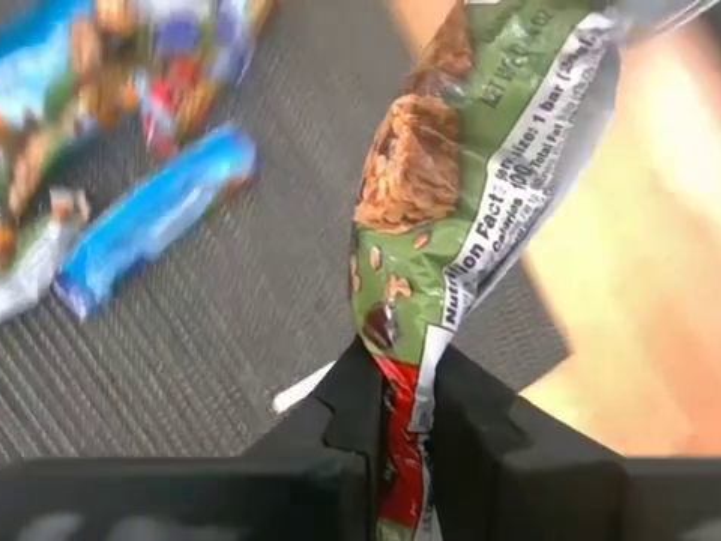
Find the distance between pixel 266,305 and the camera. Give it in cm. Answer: About 30.7 cm.
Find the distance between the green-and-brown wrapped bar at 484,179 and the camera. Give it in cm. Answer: About 8.7 cm.
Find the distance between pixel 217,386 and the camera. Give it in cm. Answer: About 30.4 cm.
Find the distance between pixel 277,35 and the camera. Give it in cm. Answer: About 30.0 cm.
